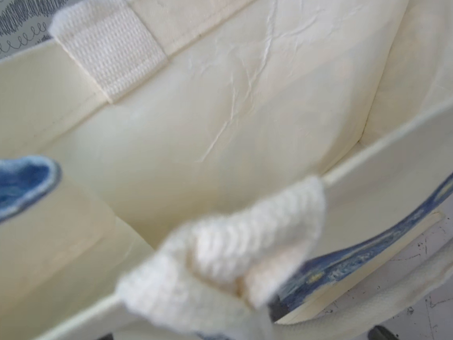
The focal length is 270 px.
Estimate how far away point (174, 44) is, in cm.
13.4
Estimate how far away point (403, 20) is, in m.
0.223
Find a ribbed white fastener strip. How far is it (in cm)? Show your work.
Location: (98, 30)
Edge pixels: (78, 64), (137, 17)
Size in pixels = √((137 - 78)² + (64 - 17)²) = 75 px
Physical size ≈ 3.3 cm
Distance = focal length · physical size / size in pixels = 270 · 3.3 / 75 = 11.9 cm
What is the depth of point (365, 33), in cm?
20.9
